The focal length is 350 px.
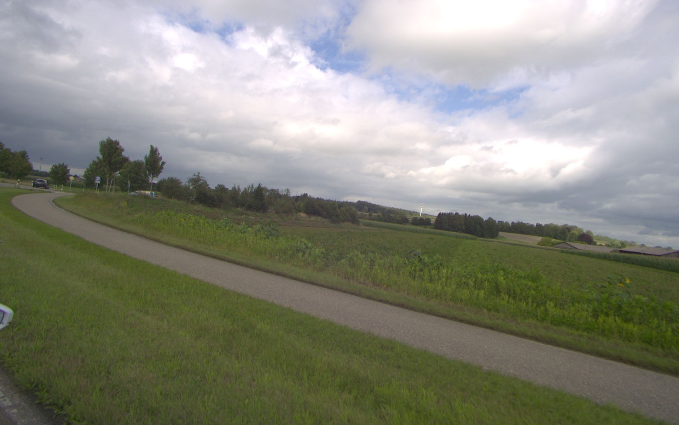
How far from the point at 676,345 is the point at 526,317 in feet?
7.95

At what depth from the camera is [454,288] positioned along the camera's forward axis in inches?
324

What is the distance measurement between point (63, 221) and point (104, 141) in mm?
34048

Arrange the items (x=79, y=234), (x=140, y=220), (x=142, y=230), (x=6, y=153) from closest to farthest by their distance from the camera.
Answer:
(x=79, y=234)
(x=142, y=230)
(x=140, y=220)
(x=6, y=153)

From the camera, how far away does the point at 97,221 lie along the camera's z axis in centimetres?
1738

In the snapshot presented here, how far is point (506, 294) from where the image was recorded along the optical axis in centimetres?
885

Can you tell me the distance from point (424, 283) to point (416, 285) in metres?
0.24

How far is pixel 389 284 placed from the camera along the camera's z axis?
928 centimetres

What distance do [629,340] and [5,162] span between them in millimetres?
93895

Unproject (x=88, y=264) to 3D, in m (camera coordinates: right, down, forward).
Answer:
(-5.14, 0.84, 7.11)

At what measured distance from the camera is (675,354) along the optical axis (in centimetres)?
606

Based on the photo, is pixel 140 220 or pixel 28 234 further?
pixel 140 220

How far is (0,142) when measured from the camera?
221ft

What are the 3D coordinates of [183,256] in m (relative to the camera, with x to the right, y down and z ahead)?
(-4.60, 0.98, 10.18)

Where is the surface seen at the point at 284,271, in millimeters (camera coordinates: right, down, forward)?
(-1555, 1292, 9589)

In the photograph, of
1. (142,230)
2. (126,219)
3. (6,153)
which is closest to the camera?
(142,230)

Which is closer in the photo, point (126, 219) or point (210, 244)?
point (210, 244)

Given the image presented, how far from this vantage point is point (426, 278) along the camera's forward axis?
32.7 ft

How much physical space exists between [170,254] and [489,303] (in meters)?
8.87

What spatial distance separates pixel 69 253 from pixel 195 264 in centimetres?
271

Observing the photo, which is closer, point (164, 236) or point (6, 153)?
point (164, 236)

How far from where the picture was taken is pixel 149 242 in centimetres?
1251

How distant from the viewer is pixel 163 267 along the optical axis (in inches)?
306
